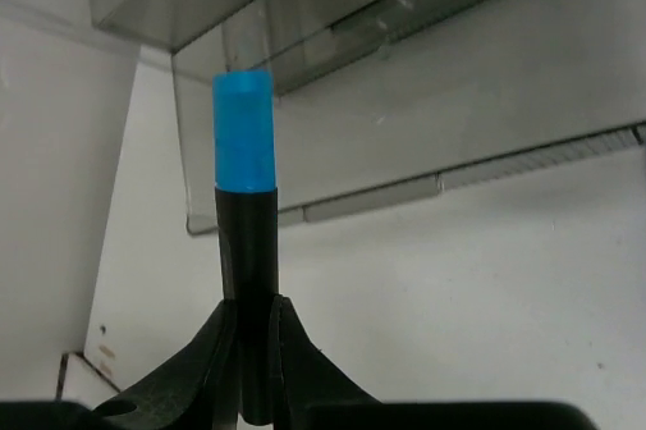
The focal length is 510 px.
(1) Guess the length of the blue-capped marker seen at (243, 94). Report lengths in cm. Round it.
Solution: Along its longest axis, the blue-capped marker seen at (243, 94) measures 10 cm.
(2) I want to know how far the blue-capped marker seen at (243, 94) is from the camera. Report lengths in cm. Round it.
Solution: The camera depth at the blue-capped marker seen at (243, 94) is 13 cm.
